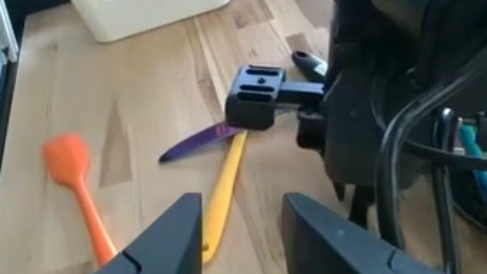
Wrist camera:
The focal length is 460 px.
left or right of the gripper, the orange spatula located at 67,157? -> left
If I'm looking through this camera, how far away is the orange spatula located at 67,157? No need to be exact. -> 438 millimeters
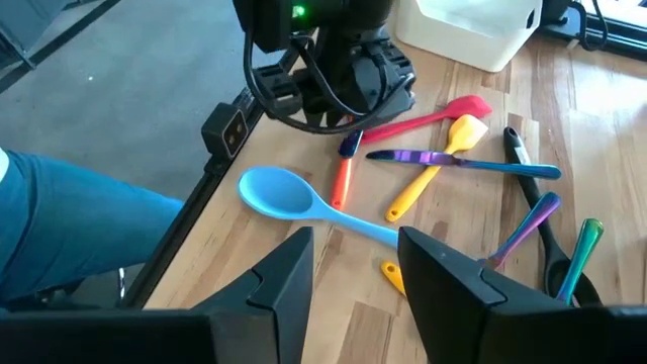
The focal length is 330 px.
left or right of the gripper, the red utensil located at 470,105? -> right
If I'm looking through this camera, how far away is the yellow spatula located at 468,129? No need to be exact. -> 431 millimeters
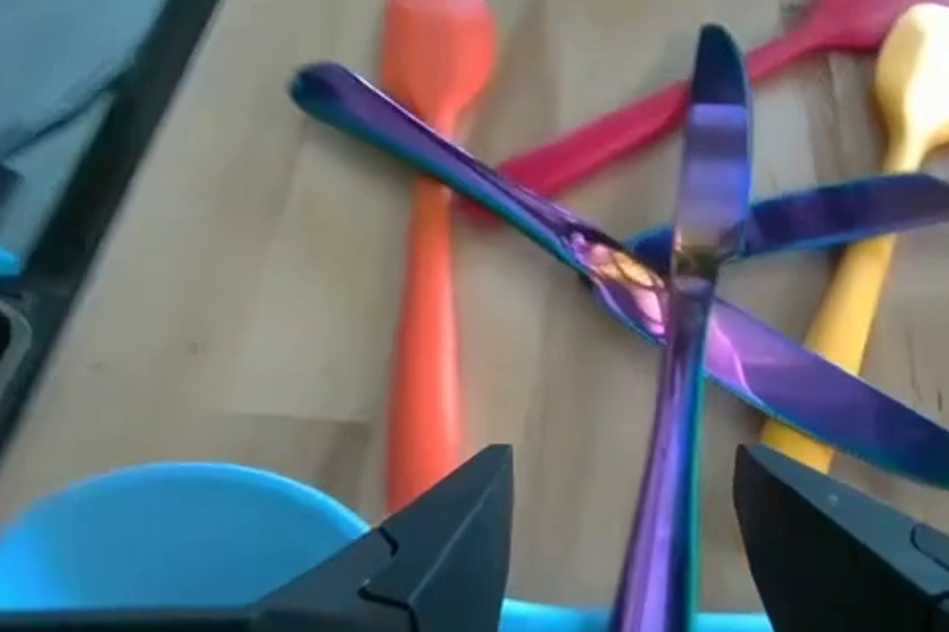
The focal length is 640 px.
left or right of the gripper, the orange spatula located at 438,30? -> left
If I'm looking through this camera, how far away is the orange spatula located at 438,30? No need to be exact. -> 223 millimeters
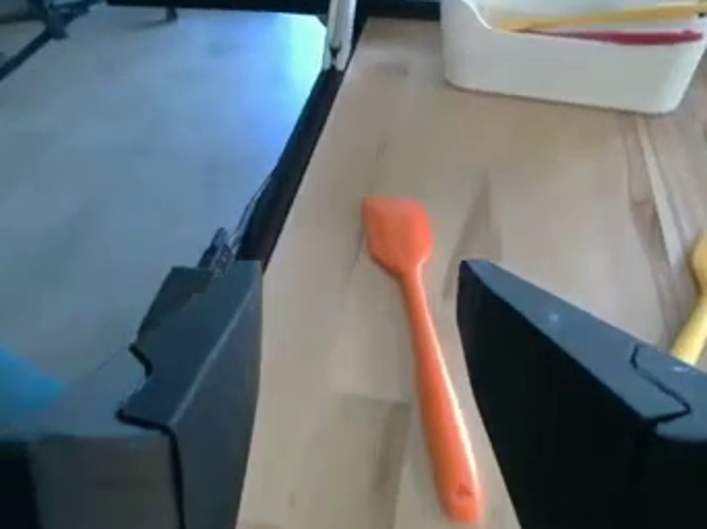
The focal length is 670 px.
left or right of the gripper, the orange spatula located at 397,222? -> right
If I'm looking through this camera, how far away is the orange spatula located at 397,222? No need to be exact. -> 409 millimeters
